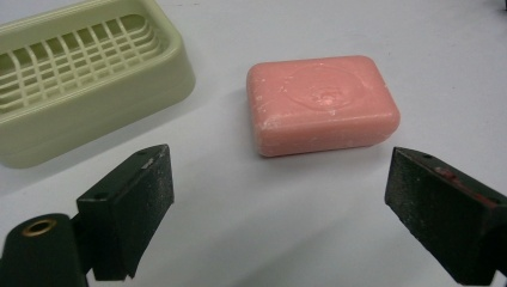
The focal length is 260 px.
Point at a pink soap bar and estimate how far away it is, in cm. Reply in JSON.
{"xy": [323, 105], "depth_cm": 13.3}
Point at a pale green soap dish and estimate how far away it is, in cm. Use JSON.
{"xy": [96, 68], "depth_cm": 16.5}
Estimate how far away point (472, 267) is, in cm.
6.1
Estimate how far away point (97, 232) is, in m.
0.061
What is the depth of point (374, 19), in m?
0.219
